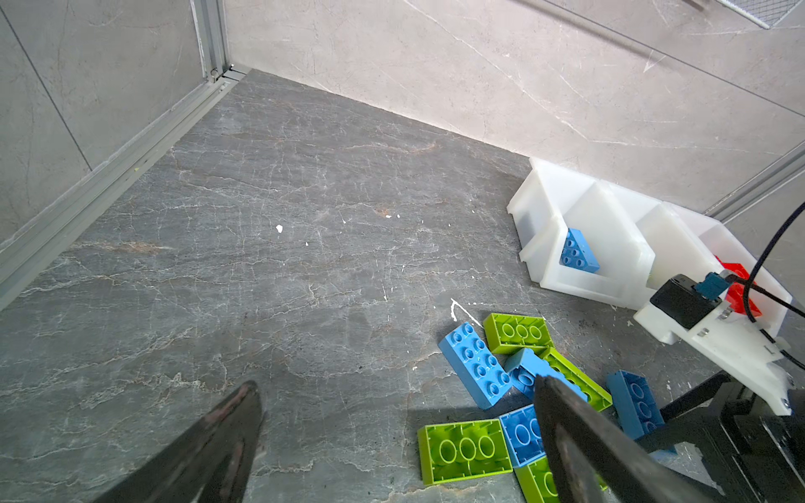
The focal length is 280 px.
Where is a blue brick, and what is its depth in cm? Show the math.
Pixel: (484, 378)
Opposite edges: (459, 377), (492, 354)
Size in the image = sqrt((492 - 459)**2 + (377 - 354)**2) = 40 px
Actual size ~ 3.6 cm
Depth = focal length * actual size / size in the image = 280 * 3.6 / 40 = 25.2 cm
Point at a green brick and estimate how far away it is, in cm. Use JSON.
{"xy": [462, 449], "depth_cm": 21.3}
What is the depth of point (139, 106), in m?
0.383
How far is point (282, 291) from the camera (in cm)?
26.3
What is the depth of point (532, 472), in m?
0.210
